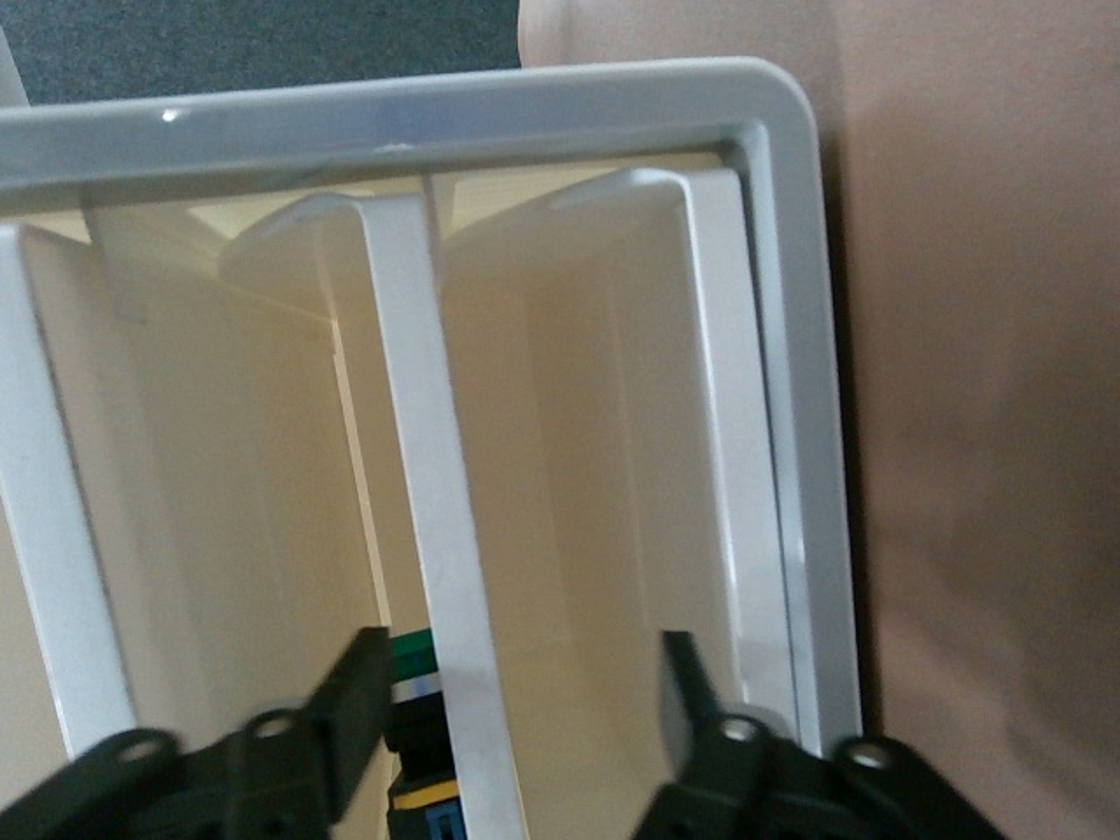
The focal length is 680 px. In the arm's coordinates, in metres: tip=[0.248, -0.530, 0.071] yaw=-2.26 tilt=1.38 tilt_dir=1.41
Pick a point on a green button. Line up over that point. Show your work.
Green button: at (413, 662)
Spot straight below the gripper: (820, 621)
Gap right in the picture ≈ -0.018 m
Gap up in the picture ≈ -0.006 m
Picture right, in the arm's axes = (cos(yaw), sin(yaw)) = (cos(-2.26), sin(-2.26)) = (-0.636, -0.772)
Picture up, in the arm's axes = (-sin(yaw), cos(yaw)) = (0.772, -0.636)
Move = gap right · picture right + gap up · picture up = -0.018 · (-0.636, -0.772) + (-0.006) · (0.772, -0.636) = (0.007, 0.018) m
Target = tip + move = (0.248, -0.530) + (0.007, 0.018) = (0.255, -0.512) m
Distance to move = √(0.007² + 0.018²) = 0.019 m
Lined up before the move (within 0.02 m)? 0.019 < 0.02, so yes
